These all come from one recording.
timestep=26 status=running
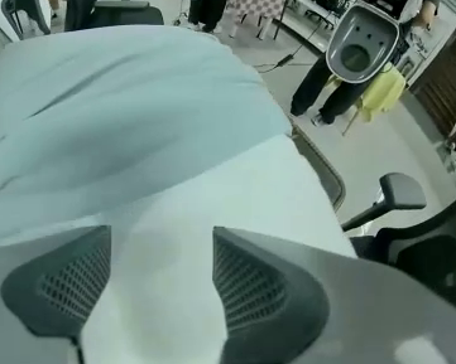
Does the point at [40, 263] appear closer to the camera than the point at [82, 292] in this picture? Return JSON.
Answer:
{"estimate": true}
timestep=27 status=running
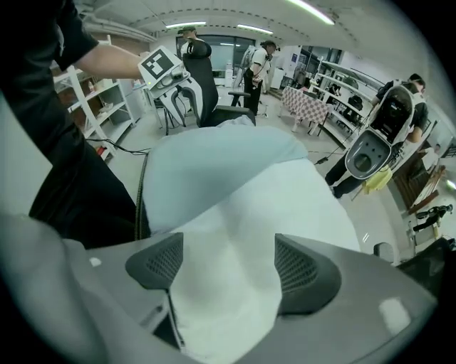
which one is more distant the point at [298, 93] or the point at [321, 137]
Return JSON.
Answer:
{"estimate": "point at [321, 137]"}
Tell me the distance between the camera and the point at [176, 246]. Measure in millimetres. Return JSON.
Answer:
{"estimate_mm": 74}
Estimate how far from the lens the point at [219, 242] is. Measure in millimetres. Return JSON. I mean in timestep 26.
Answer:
{"estimate_mm": 113}
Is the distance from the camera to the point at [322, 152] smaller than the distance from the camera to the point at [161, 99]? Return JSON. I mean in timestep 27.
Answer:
{"estimate": false}
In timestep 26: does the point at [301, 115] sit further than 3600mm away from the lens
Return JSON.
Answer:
{"estimate": false}
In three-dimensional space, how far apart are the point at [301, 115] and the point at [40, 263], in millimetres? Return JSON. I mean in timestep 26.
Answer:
{"estimate_mm": 1878}
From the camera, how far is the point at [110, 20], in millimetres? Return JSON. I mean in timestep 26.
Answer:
{"estimate_mm": 518}
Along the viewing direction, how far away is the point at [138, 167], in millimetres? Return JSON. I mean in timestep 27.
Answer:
{"estimate_mm": 1253}
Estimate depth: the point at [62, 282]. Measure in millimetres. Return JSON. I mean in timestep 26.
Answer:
{"estimate_mm": 57}
